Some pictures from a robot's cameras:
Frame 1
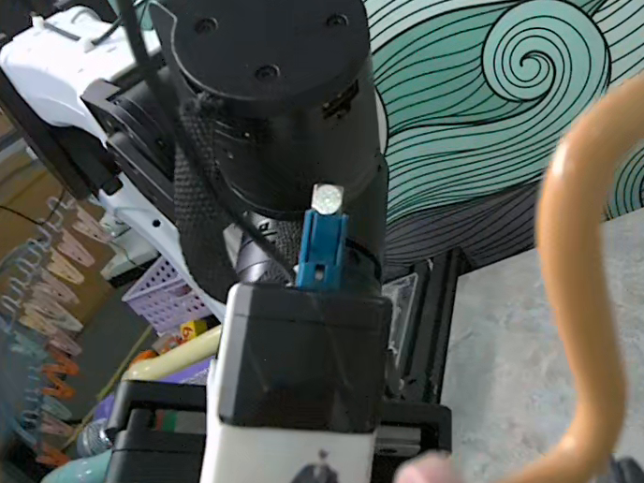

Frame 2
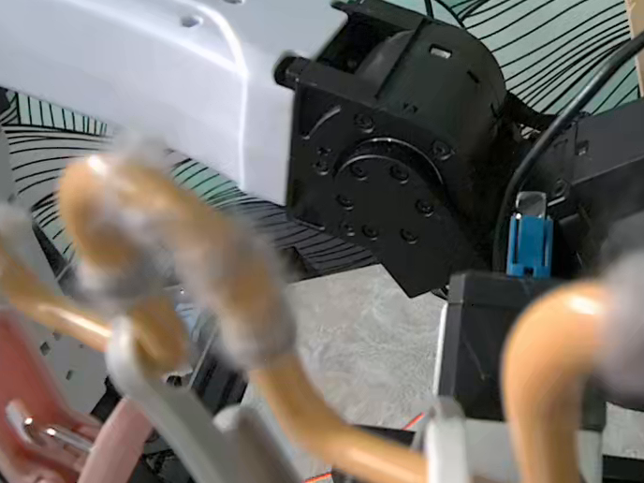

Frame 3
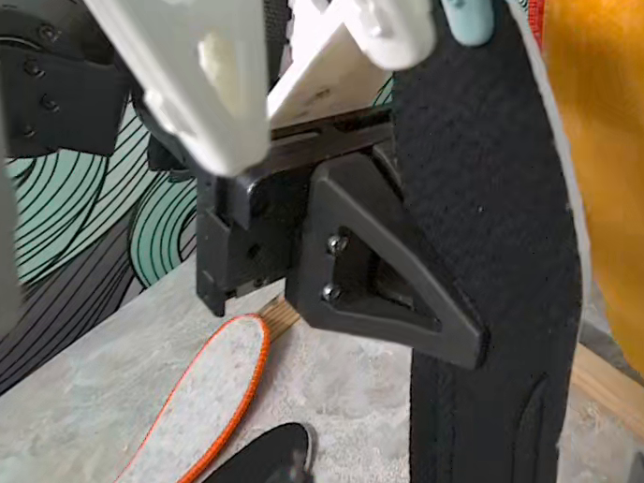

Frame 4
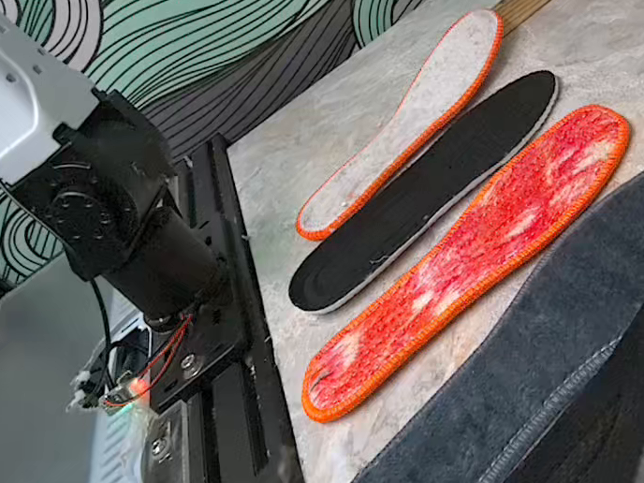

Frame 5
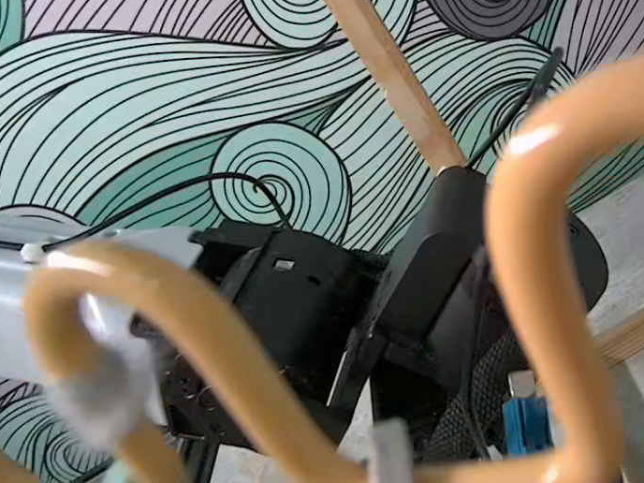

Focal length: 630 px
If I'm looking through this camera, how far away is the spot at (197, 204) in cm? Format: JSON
{"answer_cm": 74}
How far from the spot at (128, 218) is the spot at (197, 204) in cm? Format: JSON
{"answer_cm": 8}
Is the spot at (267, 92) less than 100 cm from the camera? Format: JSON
{"answer": true}
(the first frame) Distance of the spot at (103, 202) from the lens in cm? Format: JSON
{"answer_cm": 49}
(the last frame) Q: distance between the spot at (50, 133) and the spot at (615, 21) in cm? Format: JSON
{"answer_cm": 60}
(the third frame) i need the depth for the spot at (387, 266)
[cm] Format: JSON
{"answer_cm": 23}
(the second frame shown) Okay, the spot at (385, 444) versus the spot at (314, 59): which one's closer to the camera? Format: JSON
{"answer": "spot at (385, 444)"}
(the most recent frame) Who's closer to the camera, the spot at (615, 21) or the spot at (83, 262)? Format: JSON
{"answer": "spot at (83, 262)"}
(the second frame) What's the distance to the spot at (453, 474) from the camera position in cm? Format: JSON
{"answer_cm": 8}
